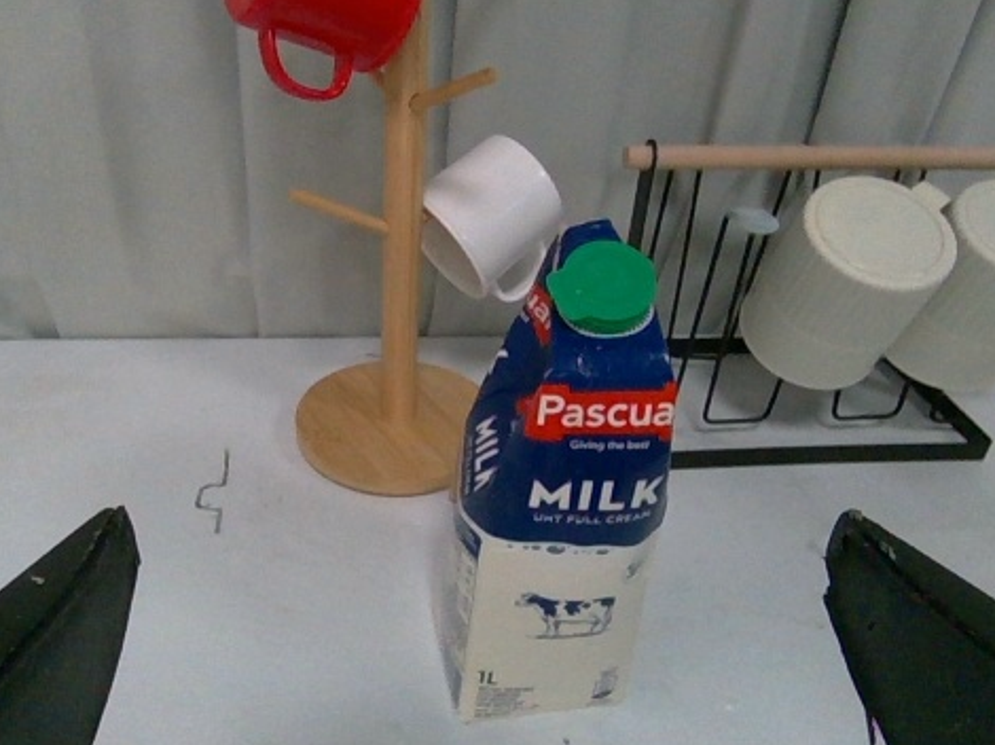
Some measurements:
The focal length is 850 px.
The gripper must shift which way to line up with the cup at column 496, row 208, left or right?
Right.
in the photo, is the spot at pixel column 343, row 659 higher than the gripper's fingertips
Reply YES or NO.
NO.
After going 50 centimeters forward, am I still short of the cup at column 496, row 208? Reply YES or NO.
NO.
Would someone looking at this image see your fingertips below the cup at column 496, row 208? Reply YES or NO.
YES.
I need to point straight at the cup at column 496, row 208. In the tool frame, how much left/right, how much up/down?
4.9 centimeters right, 9.8 centimeters down.
